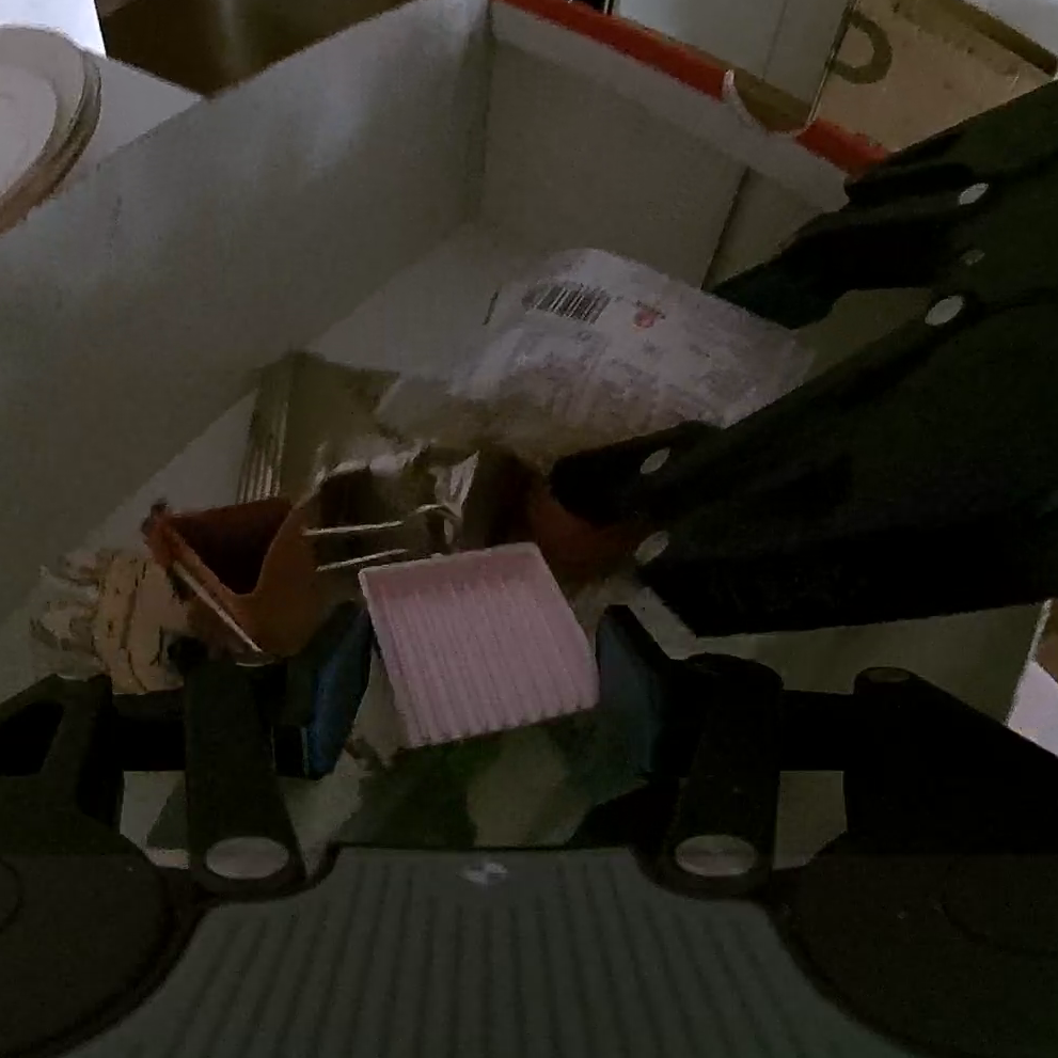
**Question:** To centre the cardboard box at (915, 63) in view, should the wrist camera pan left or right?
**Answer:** right

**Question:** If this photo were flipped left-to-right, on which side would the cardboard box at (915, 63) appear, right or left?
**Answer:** left

